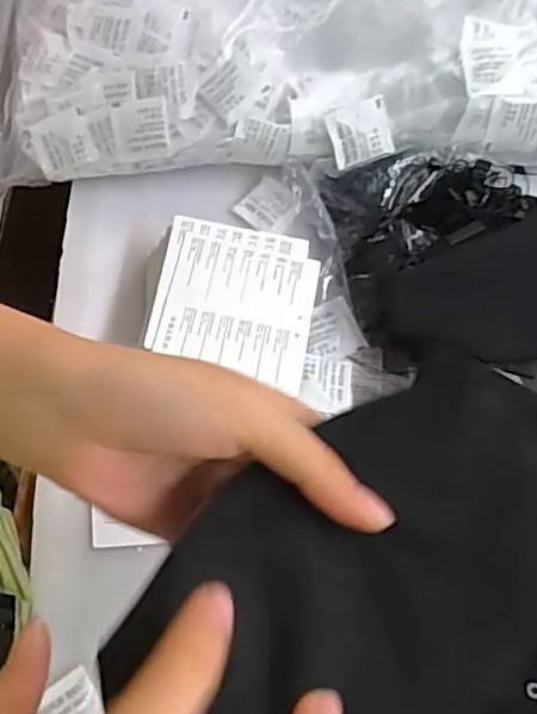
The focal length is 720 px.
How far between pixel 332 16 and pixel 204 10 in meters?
0.092

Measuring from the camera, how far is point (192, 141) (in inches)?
19.26

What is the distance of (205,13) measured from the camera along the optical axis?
50.7 centimetres

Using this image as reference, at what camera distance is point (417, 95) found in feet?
1.693

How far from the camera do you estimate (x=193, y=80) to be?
1.585ft

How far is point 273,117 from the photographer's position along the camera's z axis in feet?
1.619

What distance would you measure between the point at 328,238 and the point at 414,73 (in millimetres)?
132

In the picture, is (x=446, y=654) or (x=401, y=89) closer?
(x=446, y=654)

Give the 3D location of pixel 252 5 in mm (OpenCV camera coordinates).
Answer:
(-12, -244, 490)

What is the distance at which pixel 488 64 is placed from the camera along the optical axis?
0.523 meters

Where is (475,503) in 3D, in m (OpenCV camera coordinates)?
(0.070, 0.050, 0.259)

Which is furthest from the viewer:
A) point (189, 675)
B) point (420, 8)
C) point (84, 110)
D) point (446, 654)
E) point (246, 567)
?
point (420, 8)

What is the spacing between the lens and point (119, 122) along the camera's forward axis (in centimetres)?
48.2

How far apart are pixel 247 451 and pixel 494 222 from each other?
32.5 cm

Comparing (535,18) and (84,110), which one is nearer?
(84,110)

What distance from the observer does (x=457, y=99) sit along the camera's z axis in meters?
0.518

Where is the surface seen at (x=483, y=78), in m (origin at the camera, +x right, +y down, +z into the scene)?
(0.149, -0.198, 0.519)

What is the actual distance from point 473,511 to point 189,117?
1.113 ft

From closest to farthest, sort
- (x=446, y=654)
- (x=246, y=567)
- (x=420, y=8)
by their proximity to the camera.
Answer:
(x=246, y=567) → (x=446, y=654) → (x=420, y=8)

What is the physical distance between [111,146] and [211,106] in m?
0.075

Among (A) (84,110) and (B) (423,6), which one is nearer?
(A) (84,110)

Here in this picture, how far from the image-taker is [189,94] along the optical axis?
1.583 ft

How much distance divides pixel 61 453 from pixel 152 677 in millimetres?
104
